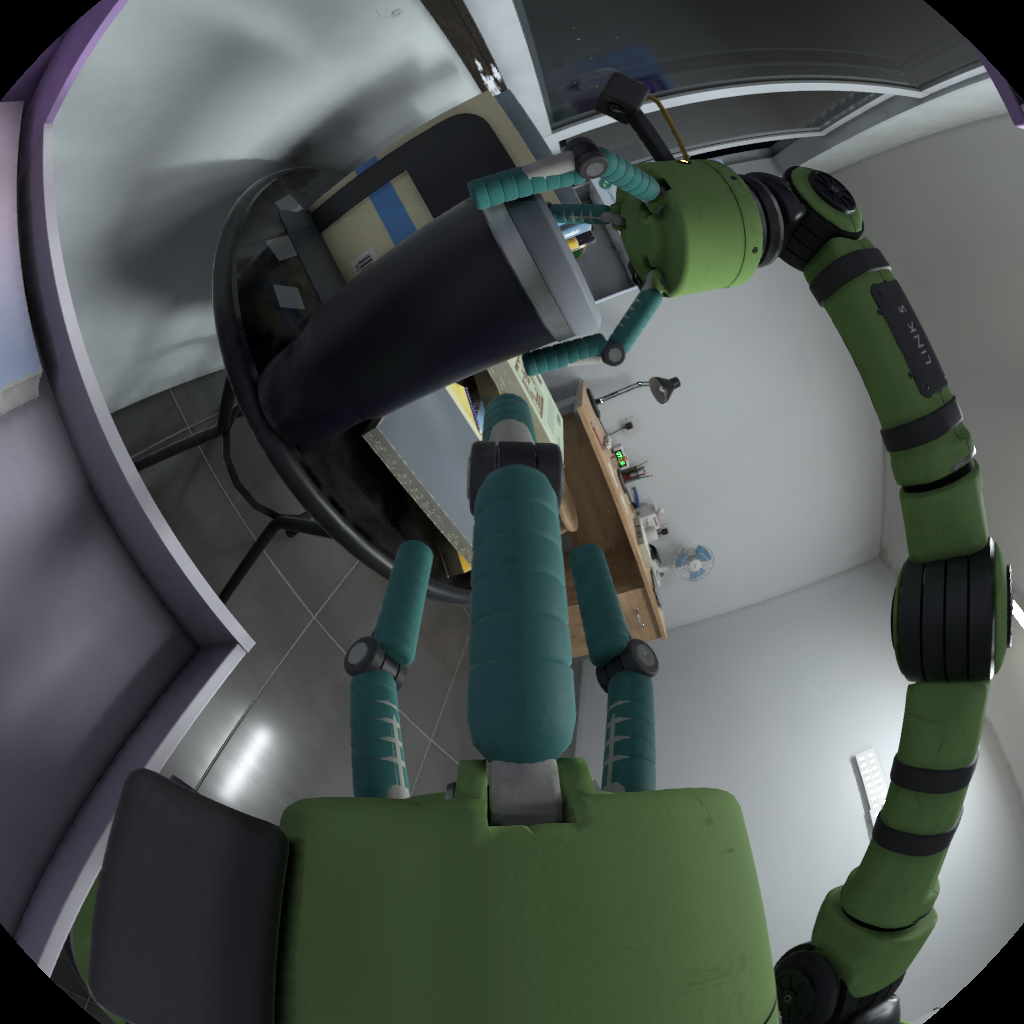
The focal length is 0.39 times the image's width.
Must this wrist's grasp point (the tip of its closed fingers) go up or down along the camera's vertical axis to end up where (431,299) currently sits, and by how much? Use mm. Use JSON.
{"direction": "up", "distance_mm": 103}

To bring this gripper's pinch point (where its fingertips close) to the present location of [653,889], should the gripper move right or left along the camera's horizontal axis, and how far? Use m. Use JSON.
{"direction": "right", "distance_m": 0.017}

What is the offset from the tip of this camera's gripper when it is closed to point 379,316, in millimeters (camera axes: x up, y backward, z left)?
(101, -37, 61)

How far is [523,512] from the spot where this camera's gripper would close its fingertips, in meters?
0.074

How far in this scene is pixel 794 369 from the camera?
1.731 metres

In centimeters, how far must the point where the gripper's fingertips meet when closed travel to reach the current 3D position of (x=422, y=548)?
3.2

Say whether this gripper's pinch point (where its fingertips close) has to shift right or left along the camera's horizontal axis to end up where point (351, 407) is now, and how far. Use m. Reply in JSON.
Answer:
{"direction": "left", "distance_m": 0.088}

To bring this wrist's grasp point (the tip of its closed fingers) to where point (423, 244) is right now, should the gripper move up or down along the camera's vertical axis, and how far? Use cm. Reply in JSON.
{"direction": "up", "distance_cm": 13.2}

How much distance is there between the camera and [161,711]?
85 mm

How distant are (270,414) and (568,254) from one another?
0.646 feet

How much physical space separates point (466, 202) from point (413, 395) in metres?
0.109

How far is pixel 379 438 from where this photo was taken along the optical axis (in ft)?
0.926

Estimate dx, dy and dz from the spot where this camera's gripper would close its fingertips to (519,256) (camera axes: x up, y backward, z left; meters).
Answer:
(0.114, -0.011, -0.006)

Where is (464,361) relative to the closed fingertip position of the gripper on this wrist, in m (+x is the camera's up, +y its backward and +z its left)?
(0.083, -0.058, 0.021)

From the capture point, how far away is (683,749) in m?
1.890

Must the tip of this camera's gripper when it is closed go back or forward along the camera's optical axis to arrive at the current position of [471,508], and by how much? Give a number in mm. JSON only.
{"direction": "back", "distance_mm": 63}

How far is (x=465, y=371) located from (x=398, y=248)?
2.99 inches

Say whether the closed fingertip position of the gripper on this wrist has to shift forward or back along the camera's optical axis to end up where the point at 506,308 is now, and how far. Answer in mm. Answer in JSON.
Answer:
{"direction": "forward", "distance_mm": 30}

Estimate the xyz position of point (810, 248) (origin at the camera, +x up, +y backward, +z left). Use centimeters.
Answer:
(17.0, -16.3, -19.3)

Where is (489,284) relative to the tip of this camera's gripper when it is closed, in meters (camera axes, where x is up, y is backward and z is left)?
(0.105, -0.021, 0.007)
